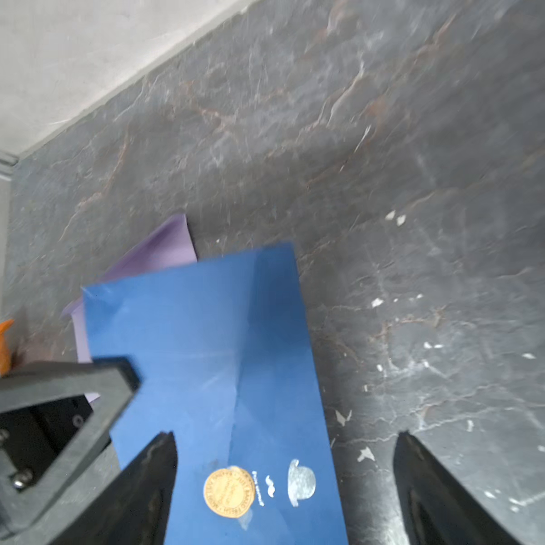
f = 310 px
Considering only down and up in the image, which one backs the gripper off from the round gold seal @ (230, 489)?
up
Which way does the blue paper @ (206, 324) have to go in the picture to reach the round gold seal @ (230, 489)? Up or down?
down
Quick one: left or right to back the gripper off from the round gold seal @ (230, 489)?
right
